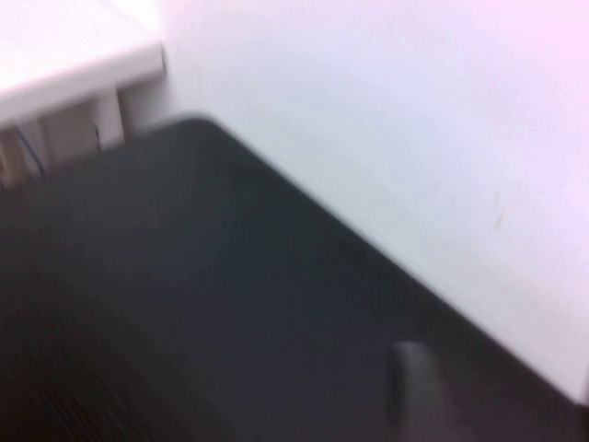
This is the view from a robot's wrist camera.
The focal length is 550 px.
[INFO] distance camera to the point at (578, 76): 31 cm.
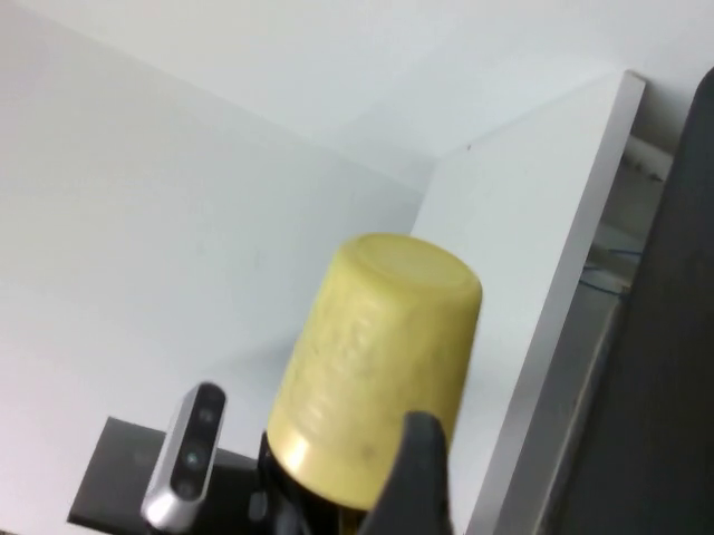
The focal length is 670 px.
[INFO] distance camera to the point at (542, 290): 79 cm.
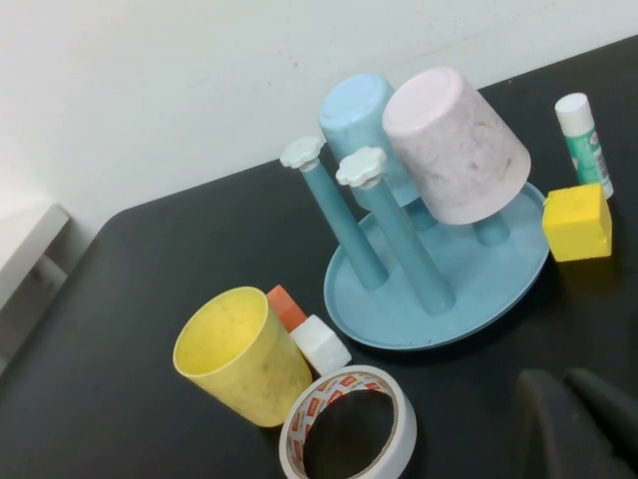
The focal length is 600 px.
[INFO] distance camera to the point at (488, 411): 34 cm.
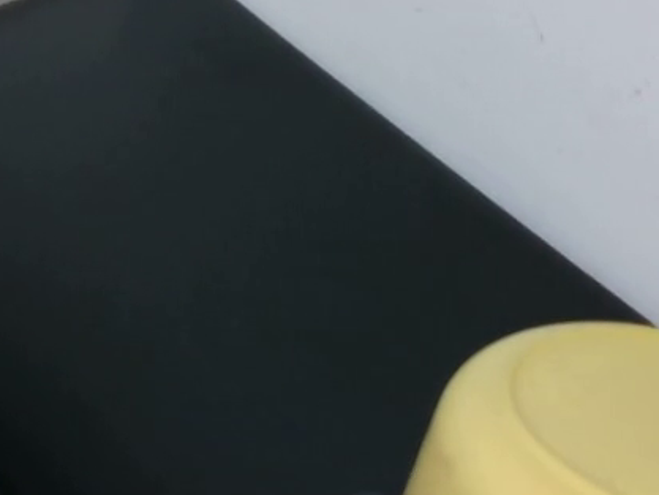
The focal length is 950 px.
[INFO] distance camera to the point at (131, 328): 39 cm.
